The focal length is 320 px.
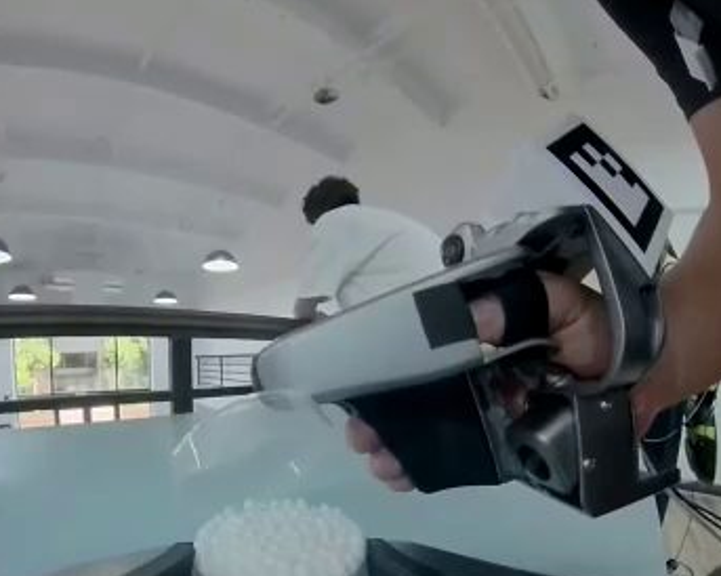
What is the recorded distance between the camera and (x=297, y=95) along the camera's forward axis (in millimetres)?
3445

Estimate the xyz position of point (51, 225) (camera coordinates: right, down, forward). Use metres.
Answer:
(-4.602, -1.345, 3.647)

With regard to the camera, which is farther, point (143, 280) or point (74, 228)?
point (143, 280)

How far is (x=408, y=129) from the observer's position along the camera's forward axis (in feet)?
12.910

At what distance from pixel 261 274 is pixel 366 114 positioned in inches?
126.90

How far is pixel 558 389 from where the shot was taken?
0.125m

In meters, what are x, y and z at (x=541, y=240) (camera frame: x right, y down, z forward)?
(0.069, -0.020, 0.124)

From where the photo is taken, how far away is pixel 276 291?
5.493 m

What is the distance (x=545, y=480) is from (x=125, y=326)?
875 mm

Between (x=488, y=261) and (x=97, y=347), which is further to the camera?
(x=97, y=347)

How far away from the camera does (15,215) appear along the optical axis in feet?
10.369

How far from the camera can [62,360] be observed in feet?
13.786

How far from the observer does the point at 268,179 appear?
15.212 ft

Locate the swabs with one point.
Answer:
(278, 537)

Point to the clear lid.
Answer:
(236, 453)

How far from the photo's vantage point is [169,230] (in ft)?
16.040

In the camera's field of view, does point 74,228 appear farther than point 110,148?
Yes

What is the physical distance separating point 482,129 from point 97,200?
4.970 metres

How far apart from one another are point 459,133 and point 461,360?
13.133ft
